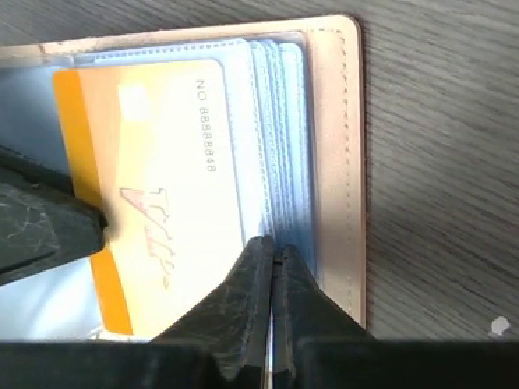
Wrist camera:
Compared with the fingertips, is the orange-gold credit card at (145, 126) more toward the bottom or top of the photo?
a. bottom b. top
b. top
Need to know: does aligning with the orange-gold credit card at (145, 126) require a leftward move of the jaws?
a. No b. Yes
b. Yes
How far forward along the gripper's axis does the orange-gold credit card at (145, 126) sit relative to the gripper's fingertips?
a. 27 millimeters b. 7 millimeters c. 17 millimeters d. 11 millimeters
a. 27 millimeters
